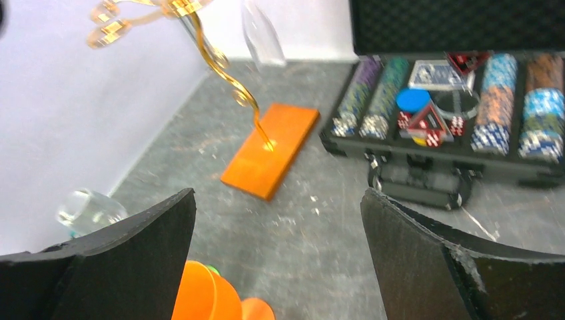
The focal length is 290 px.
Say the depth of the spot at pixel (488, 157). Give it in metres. 0.370 metres
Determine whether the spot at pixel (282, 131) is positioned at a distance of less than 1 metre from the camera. yes
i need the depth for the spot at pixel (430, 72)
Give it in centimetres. 48.0 centimetres
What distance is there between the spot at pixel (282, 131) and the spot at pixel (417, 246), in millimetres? 506 millimetres
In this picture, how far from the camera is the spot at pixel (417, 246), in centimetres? 8.8 centimetres
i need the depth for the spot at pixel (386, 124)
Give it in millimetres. 455 millimetres
